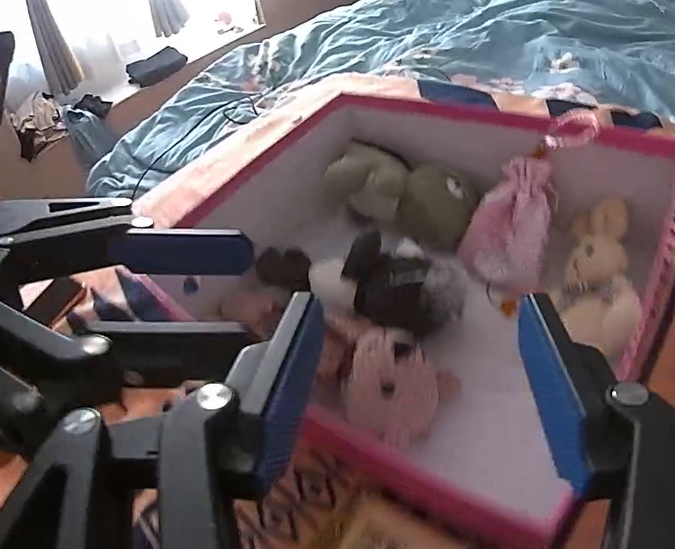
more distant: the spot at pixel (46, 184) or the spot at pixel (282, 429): The spot at pixel (46, 184).
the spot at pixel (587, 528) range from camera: 202 mm.
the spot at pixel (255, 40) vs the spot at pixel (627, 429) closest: The spot at pixel (627, 429).
